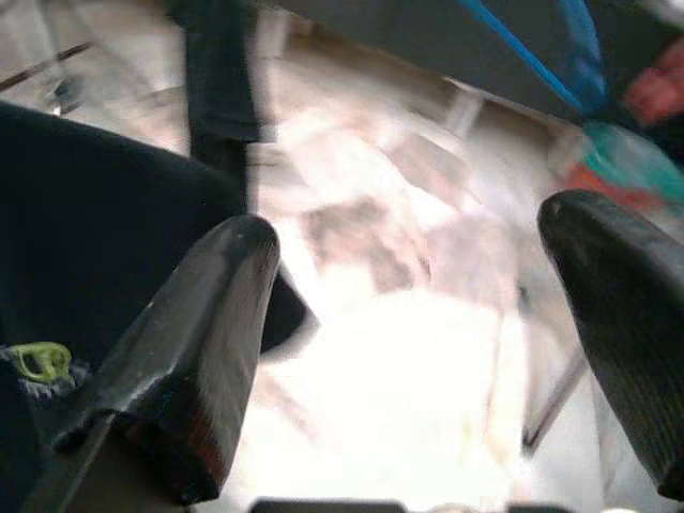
### If you measured from the camera, would pixel (443,271) or pixel (548,243) be closer?
Pixel (548,243)

### Let me know the depth of pixel (467,416).
906 millimetres

### Which is the more faraway one, pixel (285,376) or pixel (343,213)?
Pixel (343,213)

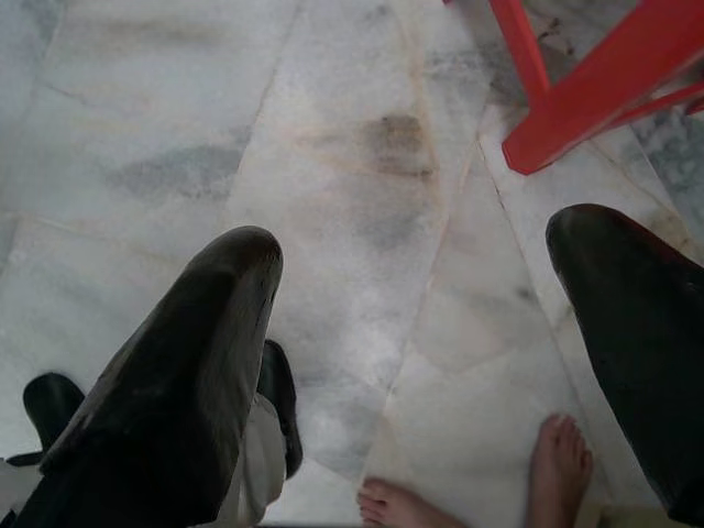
### If you measured from the camera, would pixel (433,66) or pixel (657,74) be closer?
Pixel (657,74)

### Let me know the depth of pixel (43,116).
643 millimetres

### Which is the more faraway one, pixel (547,133) or pixel (558,160)?
Pixel (558,160)

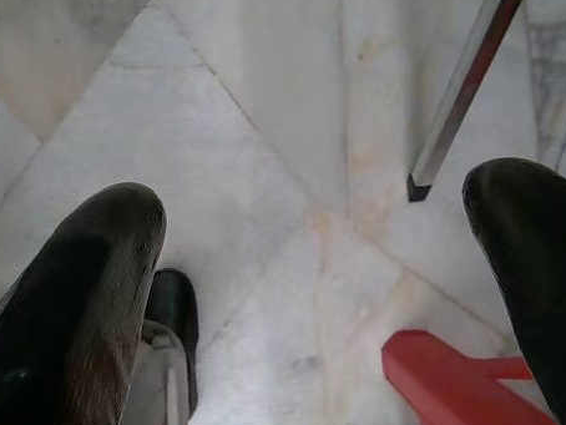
### Let me know the depth of pixel (400,13).
654 millimetres

